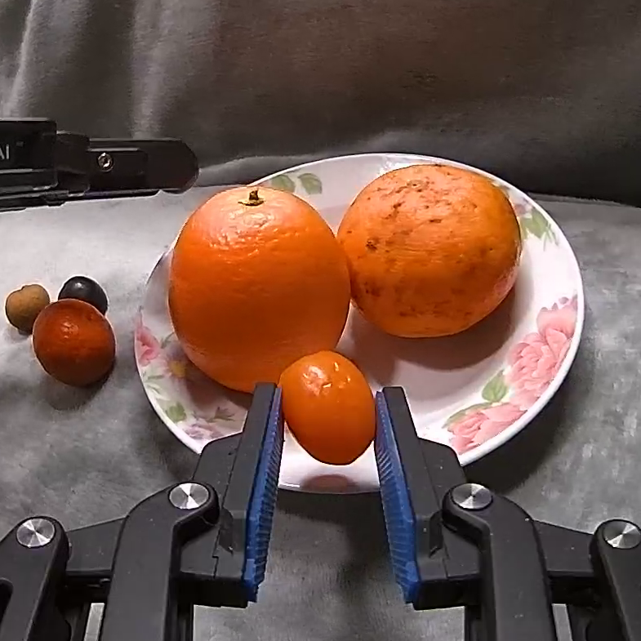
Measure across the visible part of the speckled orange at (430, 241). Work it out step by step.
Actual size ≈ 6.6 cm
Edges: (410, 165), (455, 334)
Size in the image = sqrt((455 - 410)^2 + (334 - 165)^2) = 175 px
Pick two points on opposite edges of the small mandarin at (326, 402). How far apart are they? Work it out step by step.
Actual size ≈ 2.8 cm
Edges: (312, 354), (346, 465)
Size in the image = sqrt((346 - 312)^2 + (465 - 354)^2) = 116 px
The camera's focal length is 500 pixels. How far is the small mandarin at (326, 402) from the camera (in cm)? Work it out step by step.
Distance = focal length * actual size / size in the image = 500 * 2.8 / 116 = 12.1 cm
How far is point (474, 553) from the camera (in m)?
0.07
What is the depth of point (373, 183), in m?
0.19
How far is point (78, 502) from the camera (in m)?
0.17
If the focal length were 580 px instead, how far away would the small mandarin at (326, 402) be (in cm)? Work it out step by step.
Distance = focal length * actual size / size in the image = 580 * 2.8 / 116 = 14.0 cm
